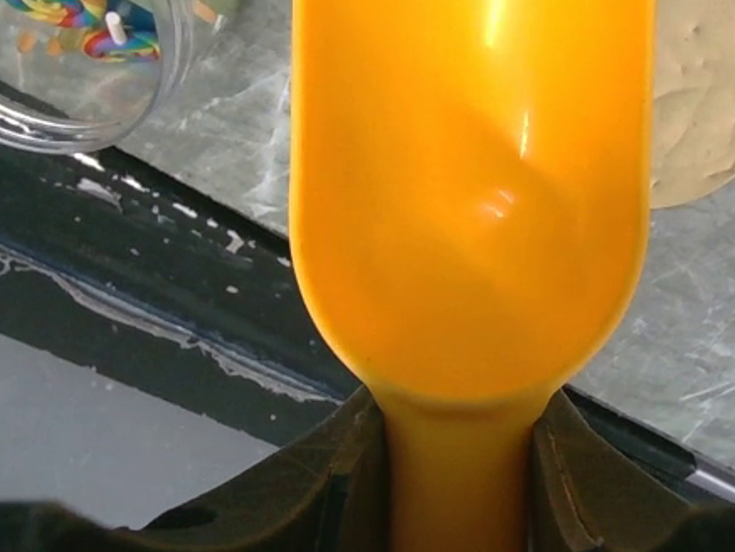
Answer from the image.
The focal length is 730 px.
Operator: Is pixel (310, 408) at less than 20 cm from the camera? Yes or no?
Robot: no
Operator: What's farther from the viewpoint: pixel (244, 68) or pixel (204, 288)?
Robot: pixel (204, 288)
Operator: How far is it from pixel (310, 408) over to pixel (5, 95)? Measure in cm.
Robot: 18.0
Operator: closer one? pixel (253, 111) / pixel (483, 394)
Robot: pixel (483, 394)
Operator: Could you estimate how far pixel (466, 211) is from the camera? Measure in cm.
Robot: 10.6
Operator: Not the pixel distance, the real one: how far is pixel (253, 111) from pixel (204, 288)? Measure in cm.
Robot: 9.2
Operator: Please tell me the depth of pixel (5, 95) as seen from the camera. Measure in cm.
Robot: 28.7
